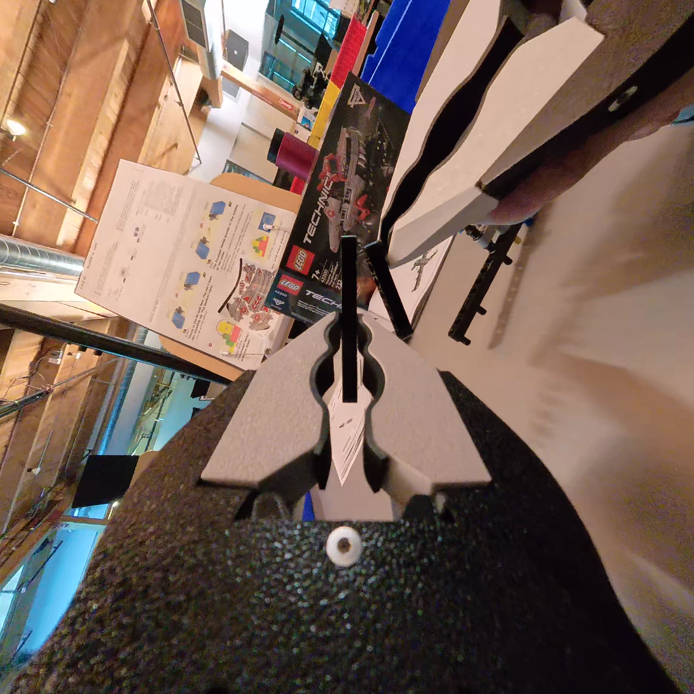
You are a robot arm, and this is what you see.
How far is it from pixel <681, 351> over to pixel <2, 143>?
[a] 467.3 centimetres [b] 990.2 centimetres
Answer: a
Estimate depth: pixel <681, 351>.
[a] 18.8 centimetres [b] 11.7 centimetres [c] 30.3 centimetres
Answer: b
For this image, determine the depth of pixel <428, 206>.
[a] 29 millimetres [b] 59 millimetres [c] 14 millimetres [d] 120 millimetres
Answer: d
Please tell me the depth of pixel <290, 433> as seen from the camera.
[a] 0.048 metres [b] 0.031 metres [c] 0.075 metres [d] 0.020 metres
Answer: c
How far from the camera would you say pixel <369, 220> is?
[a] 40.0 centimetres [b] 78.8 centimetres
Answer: a
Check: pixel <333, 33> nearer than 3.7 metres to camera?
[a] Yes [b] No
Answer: b
